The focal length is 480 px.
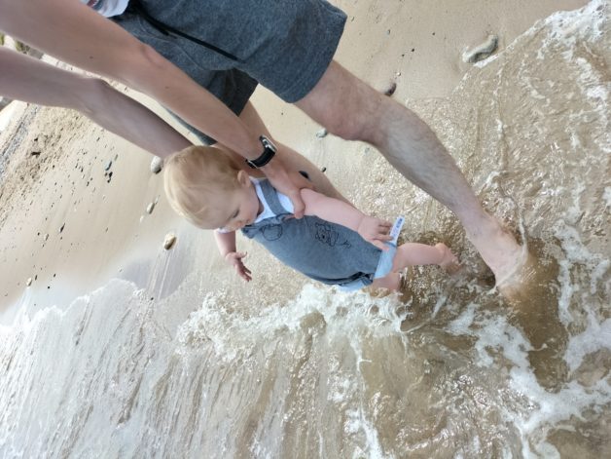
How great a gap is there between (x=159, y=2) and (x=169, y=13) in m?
0.04

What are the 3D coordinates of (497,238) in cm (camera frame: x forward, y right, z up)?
(176, 71, -3)

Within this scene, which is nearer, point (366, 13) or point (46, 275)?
point (366, 13)

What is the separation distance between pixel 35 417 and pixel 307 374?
10.1 ft

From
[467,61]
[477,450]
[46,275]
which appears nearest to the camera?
[477,450]

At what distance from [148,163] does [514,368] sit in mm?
3920

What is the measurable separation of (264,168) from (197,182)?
0.74ft

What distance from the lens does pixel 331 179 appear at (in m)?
2.88

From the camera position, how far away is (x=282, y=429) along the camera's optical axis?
2334mm

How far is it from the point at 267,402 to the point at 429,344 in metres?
0.95

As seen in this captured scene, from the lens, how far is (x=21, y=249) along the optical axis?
22.1 feet

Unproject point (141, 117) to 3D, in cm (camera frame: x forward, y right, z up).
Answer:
(186, -64, 44)

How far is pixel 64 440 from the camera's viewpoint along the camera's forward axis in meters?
3.60

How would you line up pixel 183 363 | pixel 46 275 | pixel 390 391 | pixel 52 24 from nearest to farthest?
pixel 52 24 → pixel 390 391 → pixel 183 363 → pixel 46 275

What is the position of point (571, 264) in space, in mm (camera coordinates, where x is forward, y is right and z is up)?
(1743, 972, -128)

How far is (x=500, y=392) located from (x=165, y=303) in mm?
2507

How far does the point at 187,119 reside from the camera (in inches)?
55.7

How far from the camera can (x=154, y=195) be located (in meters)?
4.37

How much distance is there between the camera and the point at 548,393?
163cm

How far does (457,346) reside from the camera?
1935 mm

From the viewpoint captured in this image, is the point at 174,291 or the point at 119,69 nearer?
the point at 119,69

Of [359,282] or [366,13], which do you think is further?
[366,13]

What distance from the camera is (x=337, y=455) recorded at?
209 cm
